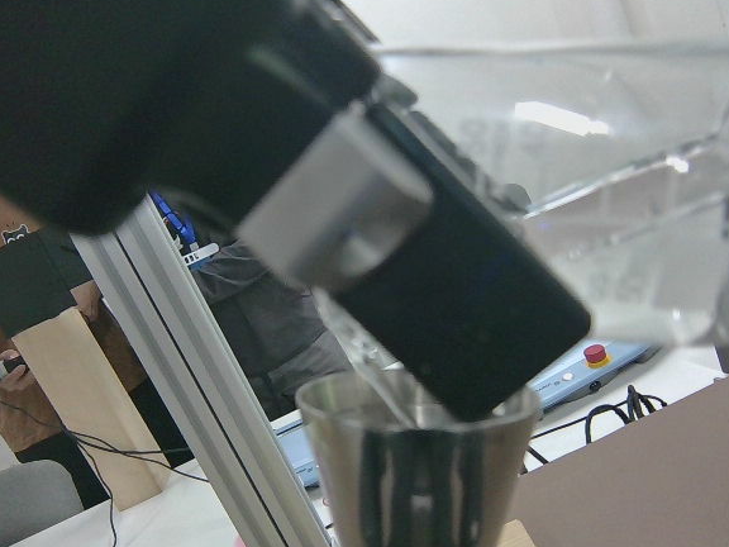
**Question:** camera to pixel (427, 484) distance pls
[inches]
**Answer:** approx. 4.2 inches

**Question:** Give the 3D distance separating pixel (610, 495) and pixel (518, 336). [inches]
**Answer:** approx. 16.8 inches

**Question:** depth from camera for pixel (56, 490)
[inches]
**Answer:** approx. 48.6 inches

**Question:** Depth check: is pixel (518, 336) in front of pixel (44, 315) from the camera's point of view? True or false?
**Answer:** true

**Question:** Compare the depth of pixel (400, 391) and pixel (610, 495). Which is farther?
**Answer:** pixel (610, 495)

